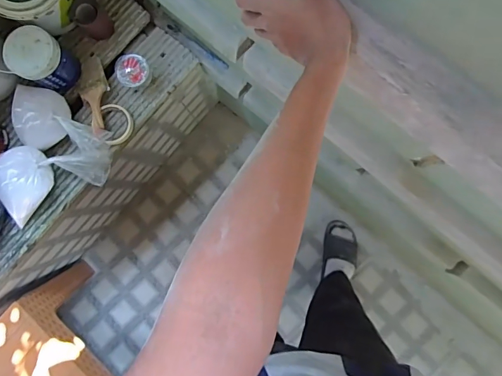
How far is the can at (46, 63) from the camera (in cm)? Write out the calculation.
Opposite edges: (8, 34), (76, 84)
Actual size ~ 19.3 cm
Apparent size = sqrt((76 - 8)**2 + (84 - 34)**2) = 84 px
Focal length ~ 410 px
Depth = focal length * actual size / apparent size = 410 * 19.3 / 84 = 94.2 cm
